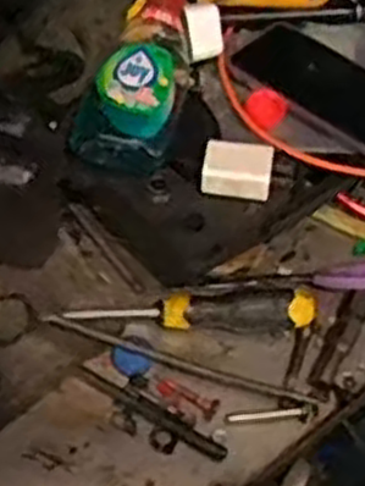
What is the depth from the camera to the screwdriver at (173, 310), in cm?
66.9
